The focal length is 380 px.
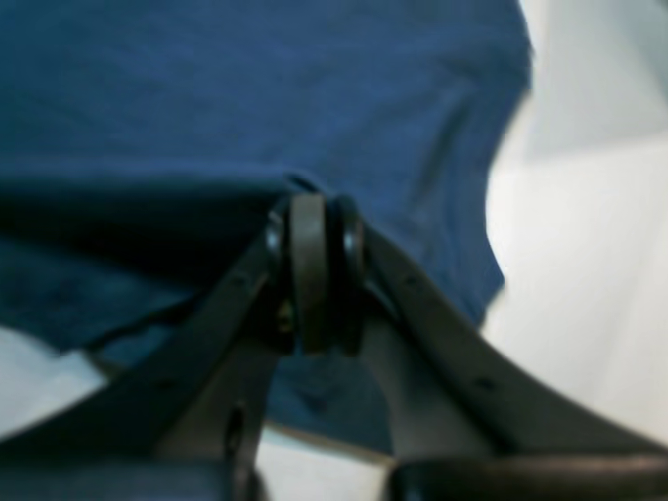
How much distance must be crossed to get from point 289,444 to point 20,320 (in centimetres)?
12.6

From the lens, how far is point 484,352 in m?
0.064

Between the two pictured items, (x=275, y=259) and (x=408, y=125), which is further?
(x=408, y=125)

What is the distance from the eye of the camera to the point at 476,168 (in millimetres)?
221

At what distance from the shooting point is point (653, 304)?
260 mm

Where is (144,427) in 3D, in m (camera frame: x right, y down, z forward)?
(-0.024, 0.023, 0.048)

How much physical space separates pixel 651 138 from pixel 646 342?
148 mm

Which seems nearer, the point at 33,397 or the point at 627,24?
the point at 33,397

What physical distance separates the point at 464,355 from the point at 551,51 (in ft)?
0.940

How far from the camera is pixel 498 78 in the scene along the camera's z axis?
9.09 inches

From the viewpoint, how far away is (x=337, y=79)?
203 mm

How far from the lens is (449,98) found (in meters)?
0.218

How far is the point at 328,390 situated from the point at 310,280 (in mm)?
99

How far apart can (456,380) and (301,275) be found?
0.047 meters

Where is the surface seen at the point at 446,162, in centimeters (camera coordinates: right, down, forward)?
(6.2, -4.9, 21.3)

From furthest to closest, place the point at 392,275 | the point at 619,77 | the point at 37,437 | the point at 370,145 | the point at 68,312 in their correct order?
the point at 619,77
the point at 370,145
the point at 68,312
the point at 392,275
the point at 37,437

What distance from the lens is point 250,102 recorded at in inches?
7.39

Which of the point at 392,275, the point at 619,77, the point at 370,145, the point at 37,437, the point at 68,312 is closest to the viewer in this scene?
the point at 37,437

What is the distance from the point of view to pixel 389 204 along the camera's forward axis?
0.636 ft

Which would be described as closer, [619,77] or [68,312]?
[68,312]

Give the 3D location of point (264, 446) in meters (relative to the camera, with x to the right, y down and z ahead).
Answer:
(-0.033, 0.092, 0.179)

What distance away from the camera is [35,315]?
14.8cm

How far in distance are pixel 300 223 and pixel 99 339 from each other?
0.112 meters
